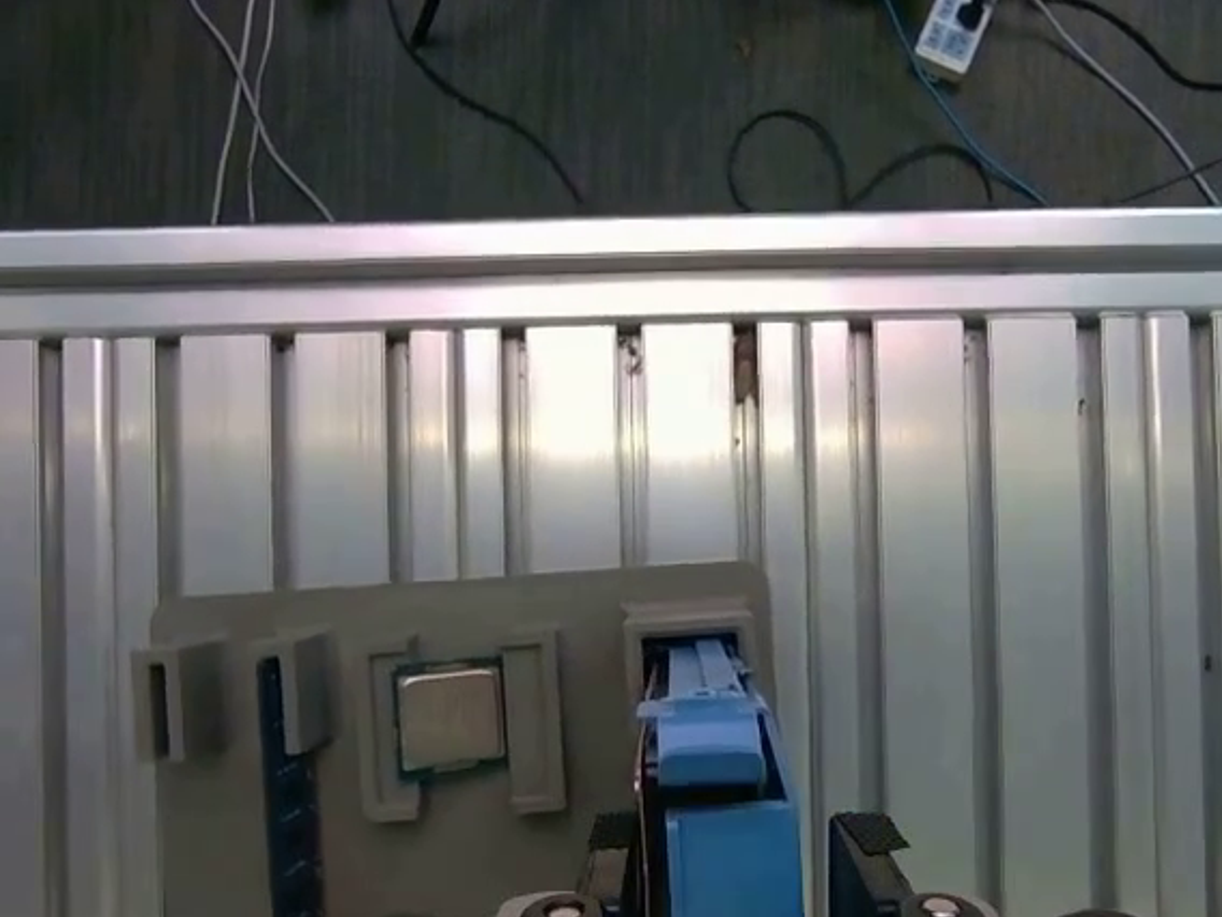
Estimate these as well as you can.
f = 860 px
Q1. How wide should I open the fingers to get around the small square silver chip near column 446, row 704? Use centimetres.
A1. 3

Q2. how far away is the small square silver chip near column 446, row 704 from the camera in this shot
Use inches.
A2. 11

